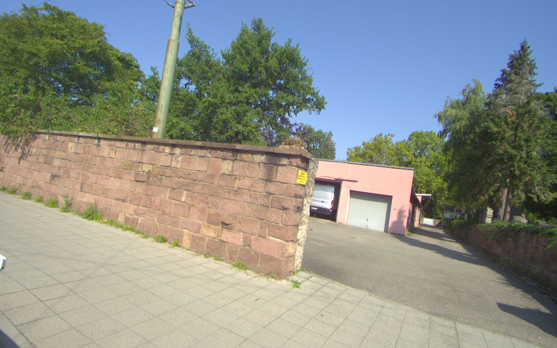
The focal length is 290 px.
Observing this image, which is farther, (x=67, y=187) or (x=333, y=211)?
(x=333, y=211)

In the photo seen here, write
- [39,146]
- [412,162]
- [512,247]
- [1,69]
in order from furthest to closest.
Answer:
[412,162], [1,69], [512,247], [39,146]

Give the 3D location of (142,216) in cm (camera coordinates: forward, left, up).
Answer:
(611, 281, -86)

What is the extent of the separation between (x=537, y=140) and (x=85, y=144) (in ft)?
72.7

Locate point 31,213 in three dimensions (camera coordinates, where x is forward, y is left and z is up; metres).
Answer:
(6.57, 5.48, -0.84)

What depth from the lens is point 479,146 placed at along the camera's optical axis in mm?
18426

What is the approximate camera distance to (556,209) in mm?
30518

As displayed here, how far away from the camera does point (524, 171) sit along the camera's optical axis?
16.2m

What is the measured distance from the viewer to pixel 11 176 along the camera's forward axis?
365 inches

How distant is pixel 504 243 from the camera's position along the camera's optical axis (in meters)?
12.9

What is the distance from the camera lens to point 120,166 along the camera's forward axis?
6.64 m

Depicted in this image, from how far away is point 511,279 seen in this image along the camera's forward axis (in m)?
7.99

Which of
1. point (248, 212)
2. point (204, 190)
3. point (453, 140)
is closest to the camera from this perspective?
point (248, 212)

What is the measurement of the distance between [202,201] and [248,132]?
20.1 metres

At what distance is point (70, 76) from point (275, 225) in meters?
26.1

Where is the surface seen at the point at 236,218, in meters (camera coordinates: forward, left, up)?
(4.93, 0.70, -0.73)

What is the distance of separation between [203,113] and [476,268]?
22.2m

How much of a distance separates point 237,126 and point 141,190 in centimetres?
1858

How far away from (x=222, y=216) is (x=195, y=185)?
892mm

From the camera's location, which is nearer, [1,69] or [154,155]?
[154,155]

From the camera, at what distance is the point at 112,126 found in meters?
9.67

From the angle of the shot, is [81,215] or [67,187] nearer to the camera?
[81,215]

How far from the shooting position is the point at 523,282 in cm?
761
